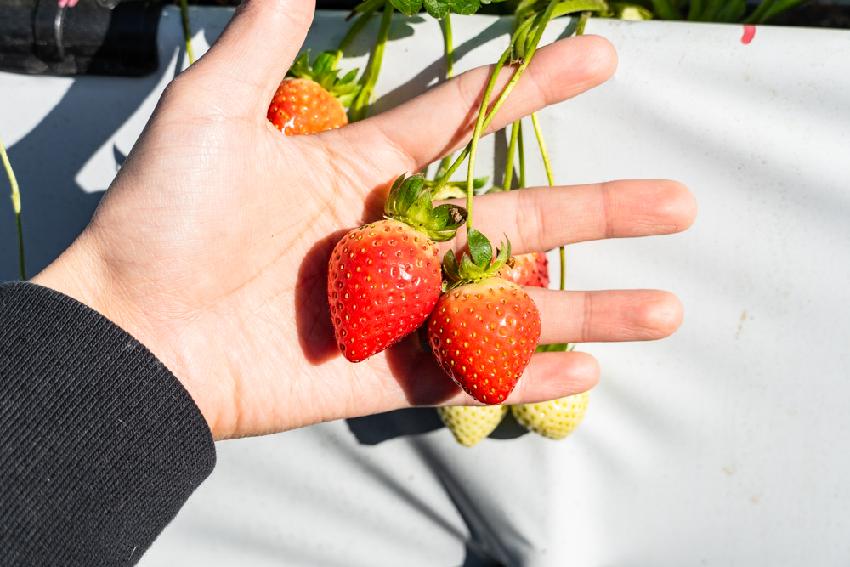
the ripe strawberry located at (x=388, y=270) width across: 2.8 cm
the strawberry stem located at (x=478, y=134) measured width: 0.2 cm
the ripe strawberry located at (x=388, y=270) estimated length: 4.7 cm
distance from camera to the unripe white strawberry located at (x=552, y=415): 23.9 cm
